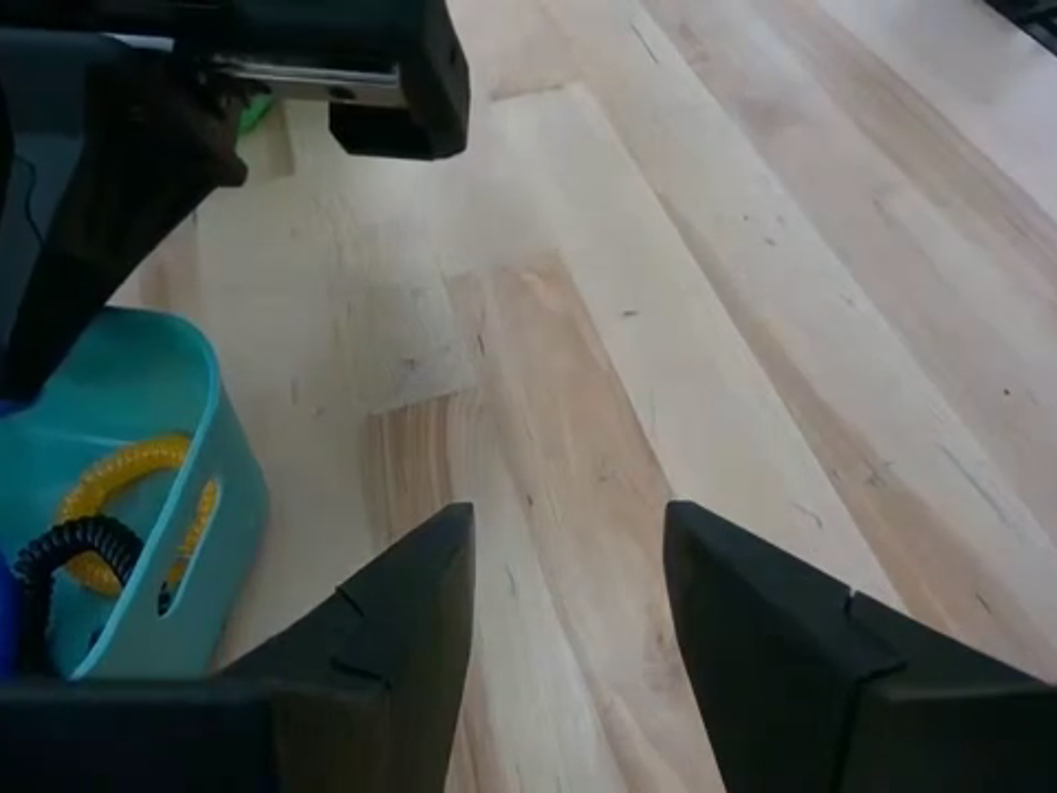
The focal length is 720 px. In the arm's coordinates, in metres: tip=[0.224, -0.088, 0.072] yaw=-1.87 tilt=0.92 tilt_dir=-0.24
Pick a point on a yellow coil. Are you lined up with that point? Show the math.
Yellow coil: at (153, 454)
Spot straight below the gripper: (574, 660)
Error right in the picture ≈ -0.124 m
Error up in the picture ≈ 0.059 m
Picture right, in the arm's axes = (cos(yaw), sin(yaw)) = (cos(-1.87), sin(-1.87)) = (-0.295, -0.956)
Picture up, in the arm's axes = (-sin(yaw), cos(yaw)) = (0.956, -0.295)
Move = error right · picture right + error up · picture up = -0.124 · (-0.295, -0.956) + 0.059 · (0.956, -0.295) = (0.093, 0.101) m
Goal = tip + move = (0.224, -0.088) + (0.093, 0.101) = (0.317, 0.013) m
Distance to move = √(0.093² + 0.101²) = 0.137 m
Lined up (within 0.02 m)? 0.137 ≥ 0.02, so no
